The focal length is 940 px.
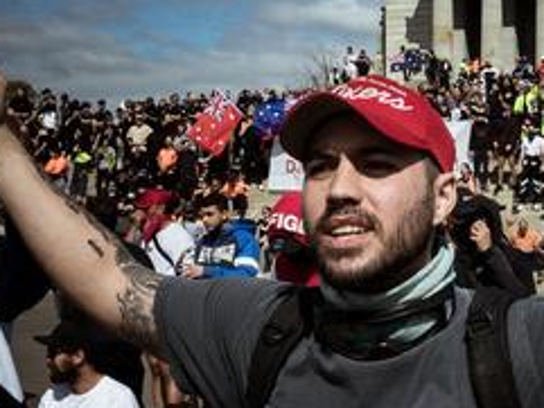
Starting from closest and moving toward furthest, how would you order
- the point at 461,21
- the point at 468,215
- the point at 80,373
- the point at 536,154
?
the point at 80,373 → the point at 468,215 → the point at 536,154 → the point at 461,21

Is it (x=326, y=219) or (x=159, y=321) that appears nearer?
(x=326, y=219)

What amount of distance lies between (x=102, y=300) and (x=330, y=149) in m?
0.79

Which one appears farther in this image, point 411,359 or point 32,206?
point 32,206

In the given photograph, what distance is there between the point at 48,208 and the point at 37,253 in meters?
0.12

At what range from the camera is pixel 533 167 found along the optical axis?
19924 millimetres

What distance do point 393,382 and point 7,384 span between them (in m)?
2.13

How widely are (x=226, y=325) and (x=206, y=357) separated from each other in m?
0.09

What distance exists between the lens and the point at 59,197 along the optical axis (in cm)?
270

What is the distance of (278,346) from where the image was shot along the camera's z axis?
2.11 metres

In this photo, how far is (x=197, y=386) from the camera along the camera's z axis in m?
2.32

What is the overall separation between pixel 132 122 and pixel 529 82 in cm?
1151

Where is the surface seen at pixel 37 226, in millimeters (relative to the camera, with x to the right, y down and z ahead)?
(-601, 53, 2577)

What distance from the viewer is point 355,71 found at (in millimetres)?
27569

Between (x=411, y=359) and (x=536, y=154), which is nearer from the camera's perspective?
(x=411, y=359)

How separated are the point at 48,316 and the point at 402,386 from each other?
14.5m

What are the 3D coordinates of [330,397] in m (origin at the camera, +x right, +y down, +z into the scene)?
(0.12, 0.40, 1.97)

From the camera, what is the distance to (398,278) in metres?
2.00

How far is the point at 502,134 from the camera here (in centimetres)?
2191

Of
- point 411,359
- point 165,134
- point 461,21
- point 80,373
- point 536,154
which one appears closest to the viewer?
point 411,359

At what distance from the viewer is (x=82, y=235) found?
8.58 feet

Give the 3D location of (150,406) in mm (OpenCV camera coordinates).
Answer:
(-1100, 1876, 9214)

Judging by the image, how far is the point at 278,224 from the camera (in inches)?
277
